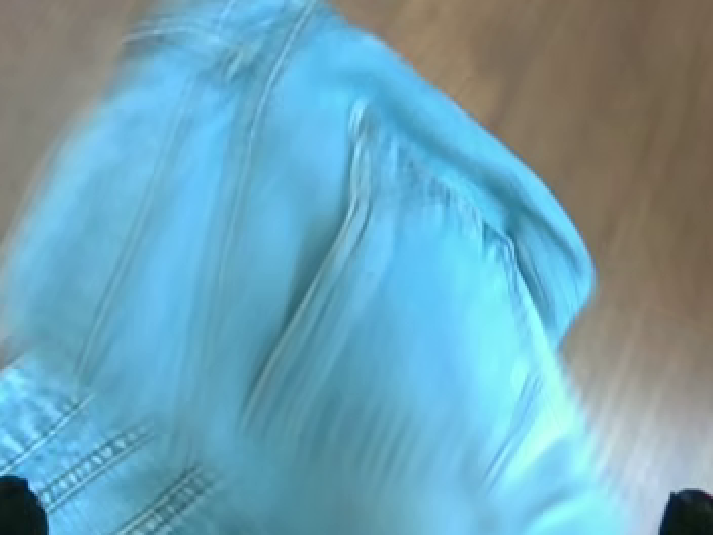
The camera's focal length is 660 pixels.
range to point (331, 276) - 352 millimetres
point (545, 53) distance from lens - 376 millimetres
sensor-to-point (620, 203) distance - 379 millimetres
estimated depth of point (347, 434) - 350 millimetres
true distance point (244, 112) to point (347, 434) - 180 millimetres
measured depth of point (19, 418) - 328 millimetres
